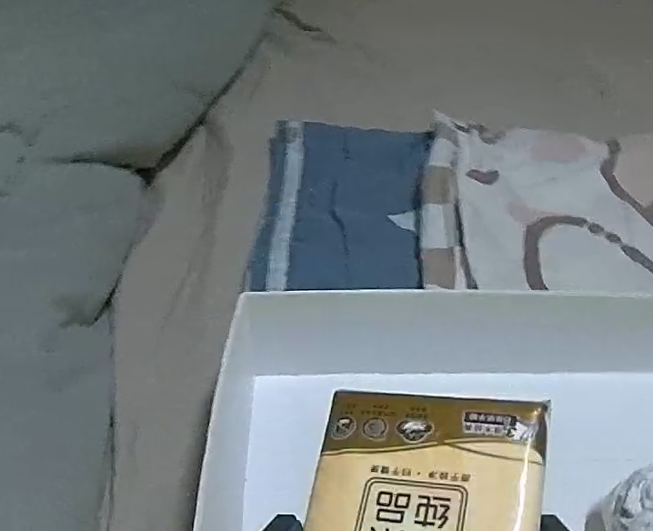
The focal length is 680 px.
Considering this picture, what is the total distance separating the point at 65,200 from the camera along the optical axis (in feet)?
1.175

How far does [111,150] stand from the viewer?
419mm

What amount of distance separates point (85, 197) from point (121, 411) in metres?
0.126

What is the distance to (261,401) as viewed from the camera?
12.50 inches

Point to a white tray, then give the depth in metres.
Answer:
(510, 315), 0.312 metres

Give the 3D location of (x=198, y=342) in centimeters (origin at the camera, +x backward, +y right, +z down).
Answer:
(-36.8, -7.0, 4.1)

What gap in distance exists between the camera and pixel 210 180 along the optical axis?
20.20 inches

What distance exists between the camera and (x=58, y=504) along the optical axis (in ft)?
0.837

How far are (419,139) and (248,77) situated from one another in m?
0.233

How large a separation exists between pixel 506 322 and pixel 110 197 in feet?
0.804

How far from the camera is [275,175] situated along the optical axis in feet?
1.653

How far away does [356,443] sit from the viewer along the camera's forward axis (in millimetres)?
145

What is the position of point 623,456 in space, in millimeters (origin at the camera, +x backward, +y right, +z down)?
(-282, 136, 86)

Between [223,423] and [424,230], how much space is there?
204 millimetres

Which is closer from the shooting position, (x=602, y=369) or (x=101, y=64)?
(x=602, y=369)

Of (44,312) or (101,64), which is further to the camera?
(101,64)

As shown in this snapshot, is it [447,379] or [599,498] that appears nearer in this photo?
[599,498]

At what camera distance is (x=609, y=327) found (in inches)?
12.38
